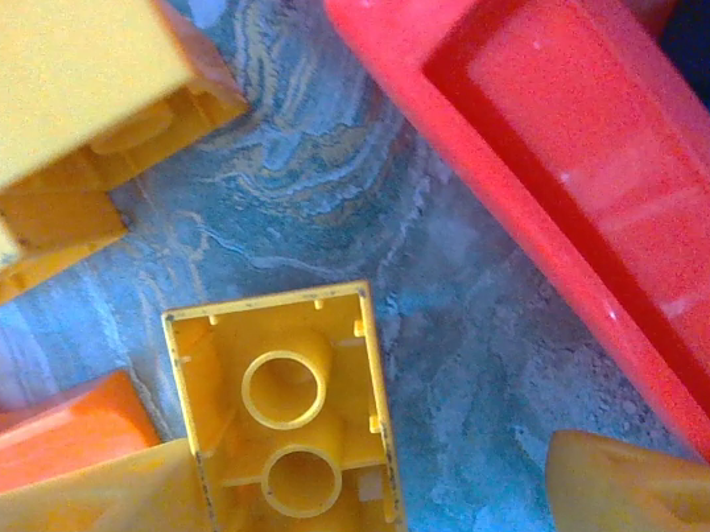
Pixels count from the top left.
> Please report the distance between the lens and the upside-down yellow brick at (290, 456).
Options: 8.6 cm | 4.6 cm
8.6 cm
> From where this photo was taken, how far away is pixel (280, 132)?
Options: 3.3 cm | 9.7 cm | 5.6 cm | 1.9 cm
9.7 cm
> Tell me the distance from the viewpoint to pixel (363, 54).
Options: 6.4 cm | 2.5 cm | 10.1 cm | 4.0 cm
6.4 cm
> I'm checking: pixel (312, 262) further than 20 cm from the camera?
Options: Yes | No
No
